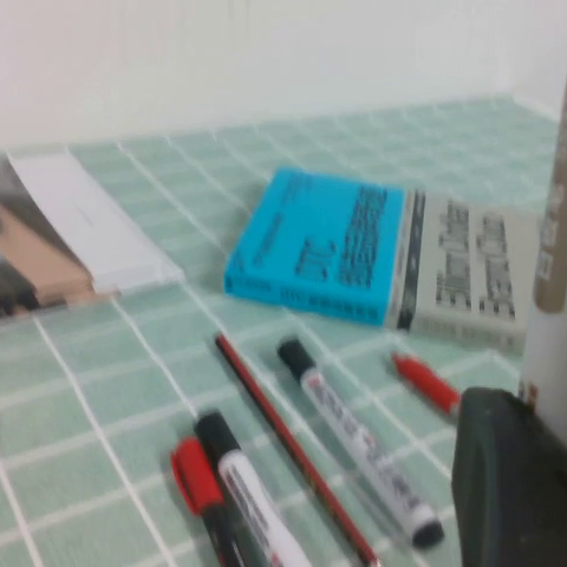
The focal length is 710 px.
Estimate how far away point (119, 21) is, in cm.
63.6
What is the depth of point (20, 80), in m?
0.62
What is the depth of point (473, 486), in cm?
10.4
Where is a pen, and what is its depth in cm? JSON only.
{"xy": [419, 522], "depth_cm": 32.5}
